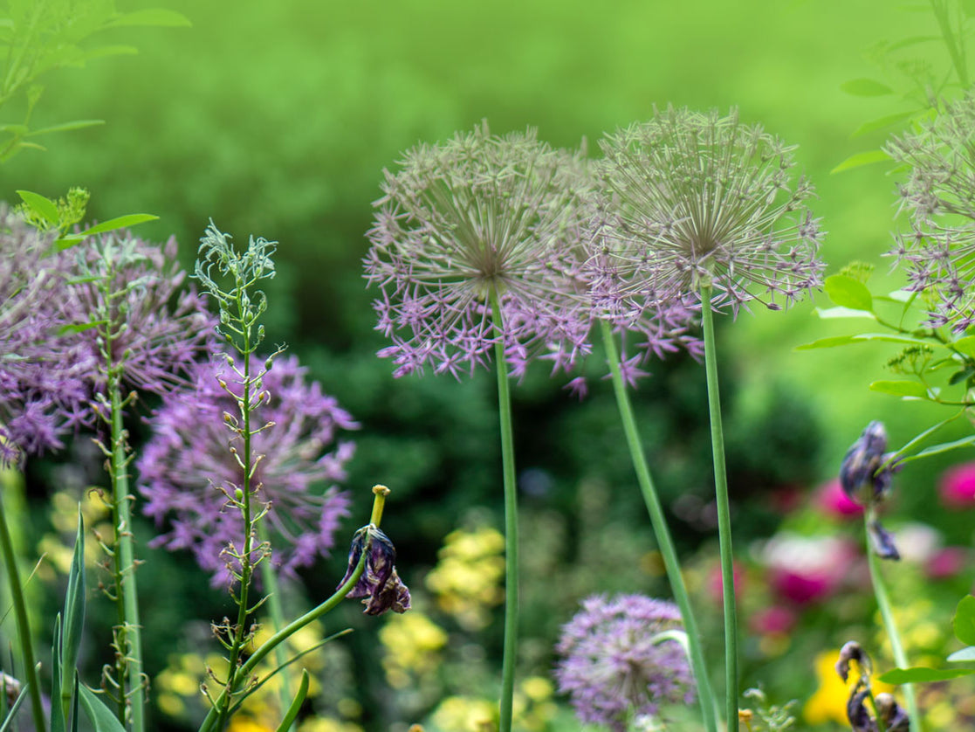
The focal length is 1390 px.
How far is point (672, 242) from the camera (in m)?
0.76
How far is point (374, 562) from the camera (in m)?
0.69
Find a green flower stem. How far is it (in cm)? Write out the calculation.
Location: (721, 513)
Edge pixels: (705, 289), (736, 728)
Size in the image = sqrt((736 - 705)**2 + (728 - 289)**2) = 440 px
Physical size ~ 21.9 cm
Depth = focal length * physical size / size in the image = 1390 * 21.9 / 440 = 69.2 cm
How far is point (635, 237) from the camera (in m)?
0.75
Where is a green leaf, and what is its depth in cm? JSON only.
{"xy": [923, 675], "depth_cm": 74.6}
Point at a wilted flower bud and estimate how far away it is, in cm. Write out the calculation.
Location: (871, 484)
Edge pixels: (865, 429), (882, 557)
Size in the image = sqrt((882 - 865)**2 + (557 - 429)**2) = 129 px
Physical size ~ 8.7 cm
Depth = focal length * physical size / size in the image = 1390 * 8.7 / 129 = 93.7 cm
